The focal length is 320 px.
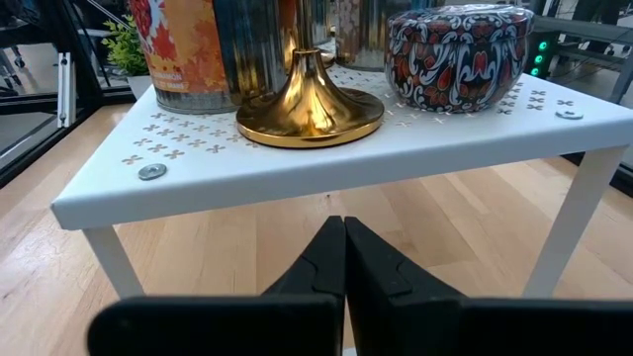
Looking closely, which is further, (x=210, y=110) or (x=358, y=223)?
(x=210, y=110)

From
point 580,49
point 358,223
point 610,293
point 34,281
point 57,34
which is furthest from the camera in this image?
point 580,49

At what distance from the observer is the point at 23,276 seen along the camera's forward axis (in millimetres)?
278

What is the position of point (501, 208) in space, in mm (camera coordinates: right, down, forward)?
(191, 33, 325)

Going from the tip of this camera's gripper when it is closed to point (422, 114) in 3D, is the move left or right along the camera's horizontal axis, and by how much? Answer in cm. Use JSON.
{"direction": "right", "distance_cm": 3.9}

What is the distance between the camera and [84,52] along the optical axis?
61.0 cm

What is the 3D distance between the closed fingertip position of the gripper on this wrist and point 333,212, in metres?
0.226

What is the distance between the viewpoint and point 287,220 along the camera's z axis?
0.327 meters

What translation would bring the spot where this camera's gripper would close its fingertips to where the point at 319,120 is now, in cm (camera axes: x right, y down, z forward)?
(-0.9, -4.1, 2.3)

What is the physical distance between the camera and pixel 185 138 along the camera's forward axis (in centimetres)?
14.0

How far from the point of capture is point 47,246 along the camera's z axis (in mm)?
308

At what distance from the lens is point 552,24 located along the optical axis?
112.19 inches

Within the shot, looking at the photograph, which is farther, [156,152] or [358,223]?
[156,152]

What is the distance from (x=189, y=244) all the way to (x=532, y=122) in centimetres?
28.4

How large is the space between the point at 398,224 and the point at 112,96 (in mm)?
647

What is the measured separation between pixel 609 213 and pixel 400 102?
29.5 cm

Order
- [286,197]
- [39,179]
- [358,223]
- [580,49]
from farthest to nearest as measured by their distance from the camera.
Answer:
[580,49], [39,179], [286,197], [358,223]

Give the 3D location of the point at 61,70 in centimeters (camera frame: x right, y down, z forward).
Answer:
(-47.1, -19.5, 59.0)

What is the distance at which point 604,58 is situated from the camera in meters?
2.689

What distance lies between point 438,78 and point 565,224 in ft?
0.359

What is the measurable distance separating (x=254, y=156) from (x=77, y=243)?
288 millimetres

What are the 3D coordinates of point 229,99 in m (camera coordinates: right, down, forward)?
(-0.043, -0.038, 0.160)

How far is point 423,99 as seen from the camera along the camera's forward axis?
0.470 ft

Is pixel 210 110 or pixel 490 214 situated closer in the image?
pixel 210 110

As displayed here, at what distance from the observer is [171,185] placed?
11.2 centimetres

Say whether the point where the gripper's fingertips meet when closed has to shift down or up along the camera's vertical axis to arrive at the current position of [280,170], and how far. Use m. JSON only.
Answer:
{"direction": "up", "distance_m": 0.020}

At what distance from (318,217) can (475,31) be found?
0.236m
